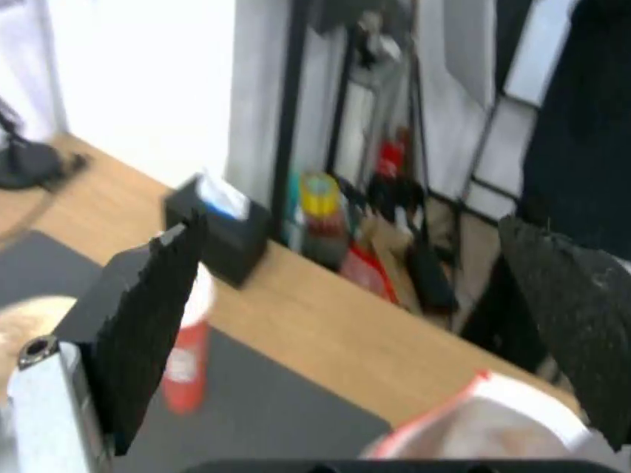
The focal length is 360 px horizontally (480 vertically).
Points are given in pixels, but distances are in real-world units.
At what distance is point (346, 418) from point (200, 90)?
0.615m

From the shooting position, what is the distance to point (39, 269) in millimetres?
699

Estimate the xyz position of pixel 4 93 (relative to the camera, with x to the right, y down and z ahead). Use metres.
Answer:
(-0.865, -0.299, 1.018)

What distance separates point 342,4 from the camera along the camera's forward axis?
65.7 centimetres

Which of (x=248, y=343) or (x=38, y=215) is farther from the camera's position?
(x=38, y=215)

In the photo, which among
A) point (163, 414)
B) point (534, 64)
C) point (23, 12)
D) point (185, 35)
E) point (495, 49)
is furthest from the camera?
point (534, 64)

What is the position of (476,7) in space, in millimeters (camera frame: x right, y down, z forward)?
(690, -735, 1492)

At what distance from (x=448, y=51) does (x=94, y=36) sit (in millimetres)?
1579

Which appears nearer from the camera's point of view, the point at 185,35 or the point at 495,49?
the point at 185,35

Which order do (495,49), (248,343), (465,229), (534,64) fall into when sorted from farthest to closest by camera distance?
(465,229), (534,64), (495,49), (248,343)

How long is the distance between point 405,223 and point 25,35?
1.922 meters

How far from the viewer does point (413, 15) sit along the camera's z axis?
2.329 m

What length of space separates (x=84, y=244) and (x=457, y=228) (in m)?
2.026

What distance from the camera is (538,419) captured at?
1.198 feet

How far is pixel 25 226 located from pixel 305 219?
662 mm

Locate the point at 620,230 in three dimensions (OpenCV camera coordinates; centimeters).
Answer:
(72.7, -1.0, 82.7)

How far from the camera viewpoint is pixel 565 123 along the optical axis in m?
0.898

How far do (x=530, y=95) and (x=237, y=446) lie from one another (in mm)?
2491

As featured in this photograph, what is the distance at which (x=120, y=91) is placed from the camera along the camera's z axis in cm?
91.5

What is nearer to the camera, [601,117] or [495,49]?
[601,117]

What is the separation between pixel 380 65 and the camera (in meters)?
1.951

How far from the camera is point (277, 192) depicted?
0.998 metres

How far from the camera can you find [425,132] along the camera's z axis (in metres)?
2.906
